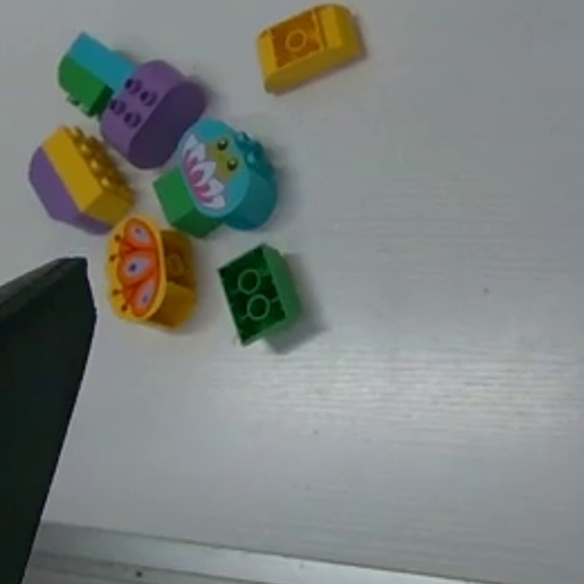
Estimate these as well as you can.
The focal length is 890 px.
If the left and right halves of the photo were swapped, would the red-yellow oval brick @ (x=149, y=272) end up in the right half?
Yes.
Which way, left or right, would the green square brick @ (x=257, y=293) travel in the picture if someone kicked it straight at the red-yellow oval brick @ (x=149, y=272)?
Left.
